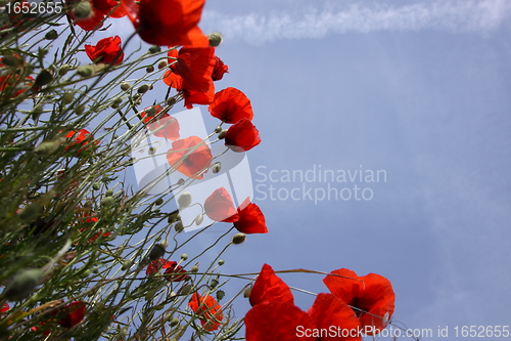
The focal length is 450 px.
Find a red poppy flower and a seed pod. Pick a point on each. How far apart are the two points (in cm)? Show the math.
Red poppy flower: at (365, 297), depth: about 36.6 cm
Seed pod: at (22, 285), depth: about 21.8 cm
Gap in the image plane: about 20.8 cm
Depth gap = 36.6 - 21.8 = 14.8 cm
Total distance = sqrt(gap in the image plane^2 + depth gap^2) = sqrt(20.8^2 + 14.8^2) = 25.5 cm
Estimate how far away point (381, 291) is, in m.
0.36
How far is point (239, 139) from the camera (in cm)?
46.3
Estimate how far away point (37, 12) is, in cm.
28.7
